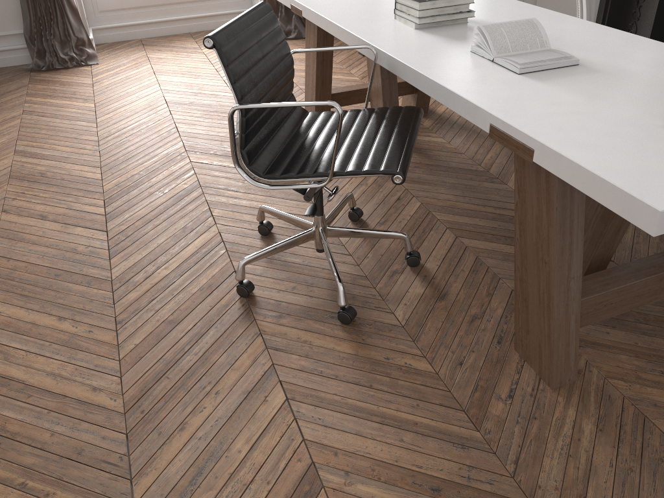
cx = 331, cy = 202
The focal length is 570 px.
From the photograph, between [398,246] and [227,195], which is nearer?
[398,246]

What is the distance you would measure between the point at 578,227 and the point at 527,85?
442 millimetres

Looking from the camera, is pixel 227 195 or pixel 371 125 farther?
pixel 227 195

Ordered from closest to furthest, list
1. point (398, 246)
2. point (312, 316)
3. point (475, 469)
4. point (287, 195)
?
1. point (475, 469)
2. point (312, 316)
3. point (398, 246)
4. point (287, 195)

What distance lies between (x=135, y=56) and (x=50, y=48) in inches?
24.9

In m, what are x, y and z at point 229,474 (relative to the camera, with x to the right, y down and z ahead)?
(-0.26, 0.69, 1.45)

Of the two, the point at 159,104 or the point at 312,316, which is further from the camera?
the point at 159,104

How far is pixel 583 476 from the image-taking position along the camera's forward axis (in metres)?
1.42

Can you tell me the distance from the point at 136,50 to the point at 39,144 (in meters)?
1.87

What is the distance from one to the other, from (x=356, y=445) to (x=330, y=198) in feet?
2.35

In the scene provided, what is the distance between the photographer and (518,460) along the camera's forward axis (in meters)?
1.51

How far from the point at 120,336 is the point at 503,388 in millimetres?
1225

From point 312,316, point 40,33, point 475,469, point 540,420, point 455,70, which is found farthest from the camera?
point 40,33

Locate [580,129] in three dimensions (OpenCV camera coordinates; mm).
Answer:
(604, -177, 1391)

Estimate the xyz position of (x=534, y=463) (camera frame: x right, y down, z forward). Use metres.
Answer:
(0.51, 0.66, 1.45)

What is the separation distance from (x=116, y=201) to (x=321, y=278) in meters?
1.15

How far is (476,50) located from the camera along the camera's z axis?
194 cm

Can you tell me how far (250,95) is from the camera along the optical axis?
172cm

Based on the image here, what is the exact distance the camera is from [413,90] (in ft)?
11.1

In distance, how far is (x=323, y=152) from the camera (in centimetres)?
185

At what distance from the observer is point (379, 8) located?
2.59 metres

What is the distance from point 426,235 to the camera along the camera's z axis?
7.71ft

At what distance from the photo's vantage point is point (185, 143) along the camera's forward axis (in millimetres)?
3207
